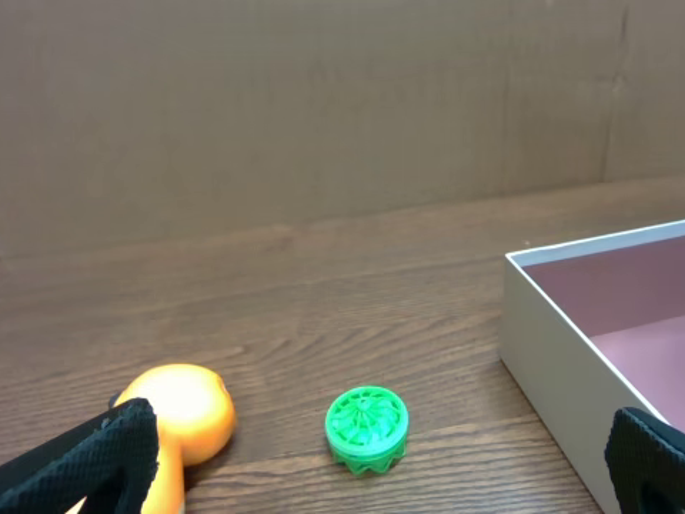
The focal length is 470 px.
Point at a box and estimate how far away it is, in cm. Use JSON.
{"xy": [671, 320], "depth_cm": 37.3}
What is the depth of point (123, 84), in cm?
49.3
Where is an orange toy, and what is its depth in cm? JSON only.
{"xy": [181, 387], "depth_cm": 27.1}
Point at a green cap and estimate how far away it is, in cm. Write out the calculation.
Pixel: (366, 414)
Edge pixels: (366, 386), (366, 469)
Size in pixels = 469 - 386 = 83 px
Actual size: about 5.2 cm
Distance = focal length * actual size / size in pixels = 470 * 5.2 / 83 = 29.4 cm
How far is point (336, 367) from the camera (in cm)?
35.8
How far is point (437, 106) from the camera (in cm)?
55.5
